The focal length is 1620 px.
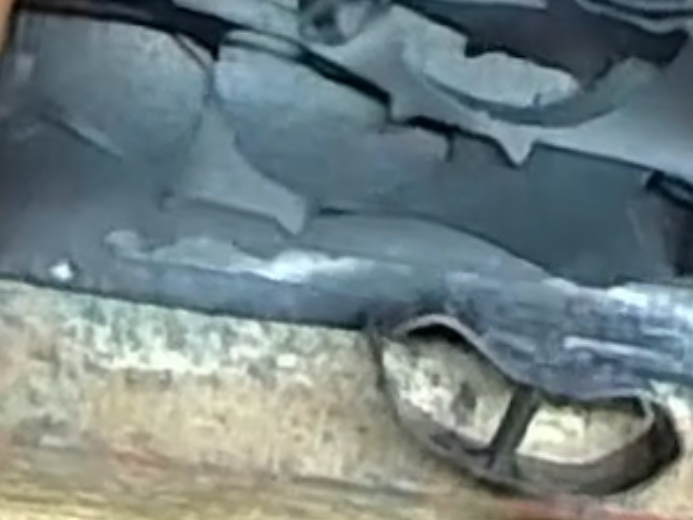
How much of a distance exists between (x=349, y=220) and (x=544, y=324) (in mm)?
61

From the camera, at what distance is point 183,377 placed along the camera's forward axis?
0.45 m

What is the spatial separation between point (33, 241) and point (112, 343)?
0.04m

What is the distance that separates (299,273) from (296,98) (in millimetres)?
49

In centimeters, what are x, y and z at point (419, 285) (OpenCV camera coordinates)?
(2.0, 0.7, 45.0)

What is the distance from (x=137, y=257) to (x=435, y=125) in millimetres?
89

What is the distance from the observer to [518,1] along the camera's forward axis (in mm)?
459

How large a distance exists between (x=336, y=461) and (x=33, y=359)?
88 millimetres

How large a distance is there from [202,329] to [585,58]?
13.2 centimetres

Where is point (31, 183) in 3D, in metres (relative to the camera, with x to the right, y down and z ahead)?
(-0.087, -0.021, 0.443)

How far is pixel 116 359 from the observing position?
0.45 metres

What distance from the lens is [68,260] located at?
43.8 centimetres

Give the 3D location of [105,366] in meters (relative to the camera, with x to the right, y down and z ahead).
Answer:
(-0.067, 0.029, 0.446)

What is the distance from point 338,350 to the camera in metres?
0.45

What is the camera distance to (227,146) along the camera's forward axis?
0.45 meters

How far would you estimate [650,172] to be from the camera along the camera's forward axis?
444 millimetres

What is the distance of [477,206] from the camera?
17.70 inches

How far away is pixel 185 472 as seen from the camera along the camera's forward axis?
1.451ft
